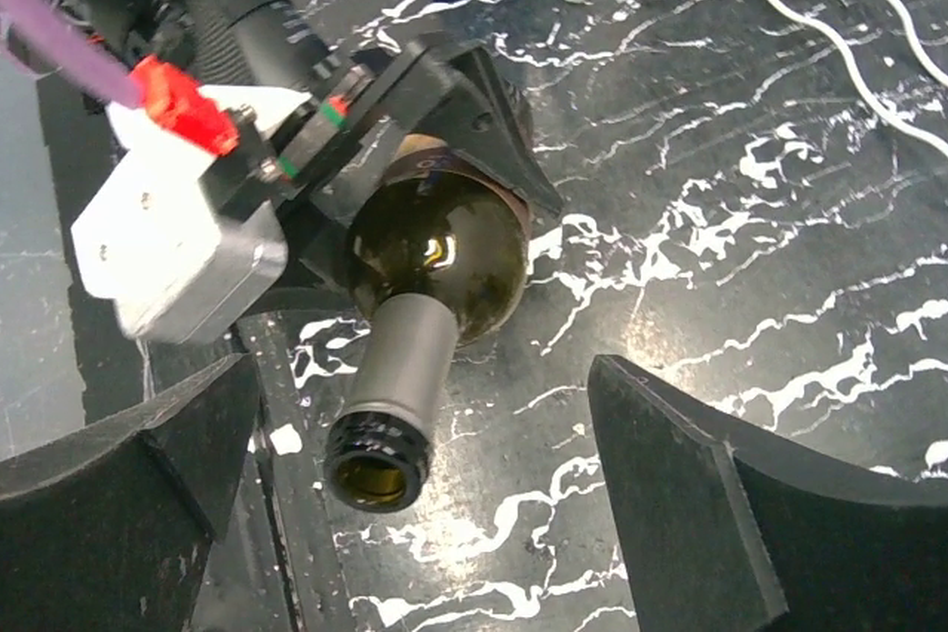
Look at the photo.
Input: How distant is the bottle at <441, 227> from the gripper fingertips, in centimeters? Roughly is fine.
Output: 9cm
